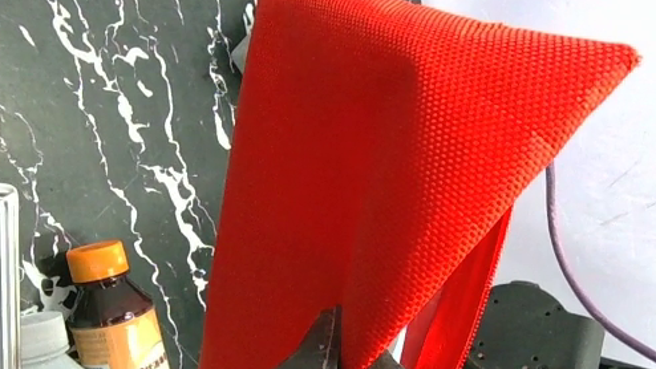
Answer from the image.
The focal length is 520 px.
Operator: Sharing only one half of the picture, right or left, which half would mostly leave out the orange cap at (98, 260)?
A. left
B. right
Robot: B
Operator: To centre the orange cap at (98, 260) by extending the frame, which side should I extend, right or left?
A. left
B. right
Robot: A
